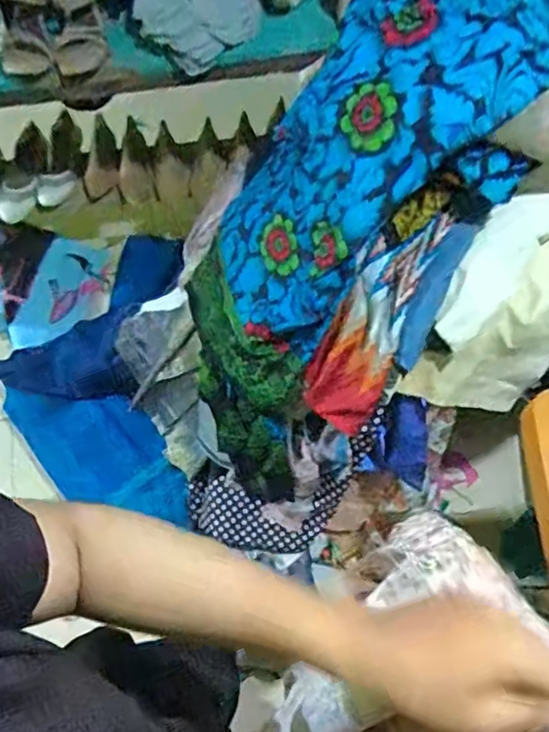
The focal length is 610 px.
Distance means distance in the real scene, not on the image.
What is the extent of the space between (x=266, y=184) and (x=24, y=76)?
442 millimetres

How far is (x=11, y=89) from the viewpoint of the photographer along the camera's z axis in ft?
3.73

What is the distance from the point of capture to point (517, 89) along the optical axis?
2.583ft

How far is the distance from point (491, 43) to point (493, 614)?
0.69 m

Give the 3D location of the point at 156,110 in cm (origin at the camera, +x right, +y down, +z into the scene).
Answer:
(-28.5, -55.4, 160.7)

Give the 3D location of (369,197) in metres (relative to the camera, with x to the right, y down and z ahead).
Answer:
(0.116, -0.191, 0.861)

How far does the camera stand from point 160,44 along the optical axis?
3.915ft

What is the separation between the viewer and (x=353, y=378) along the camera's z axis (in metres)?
0.99

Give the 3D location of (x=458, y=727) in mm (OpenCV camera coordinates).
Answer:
(98, 192, 290)

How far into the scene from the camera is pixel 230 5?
47.12 inches

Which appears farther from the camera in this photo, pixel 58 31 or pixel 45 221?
pixel 45 221

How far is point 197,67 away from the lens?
1.16m

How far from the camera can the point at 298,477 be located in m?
1.17

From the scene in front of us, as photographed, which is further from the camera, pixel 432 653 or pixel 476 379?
pixel 476 379

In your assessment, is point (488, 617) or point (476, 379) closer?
point (488, 617)

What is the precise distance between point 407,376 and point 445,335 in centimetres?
8.0

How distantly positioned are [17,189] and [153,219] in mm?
347

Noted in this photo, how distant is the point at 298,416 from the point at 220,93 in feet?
2.80

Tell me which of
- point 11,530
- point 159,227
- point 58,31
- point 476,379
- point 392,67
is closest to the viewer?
point 11,530

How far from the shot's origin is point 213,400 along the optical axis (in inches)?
48.28

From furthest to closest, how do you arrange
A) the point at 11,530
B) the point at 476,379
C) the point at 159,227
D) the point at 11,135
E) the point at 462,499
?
1. the point at 159,227
2. the point at 11,135
3. the point at 462,499
4. the point at 476,379
5. the point at 11,530

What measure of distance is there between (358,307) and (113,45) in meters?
0.63

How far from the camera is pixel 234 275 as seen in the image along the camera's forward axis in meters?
1.07
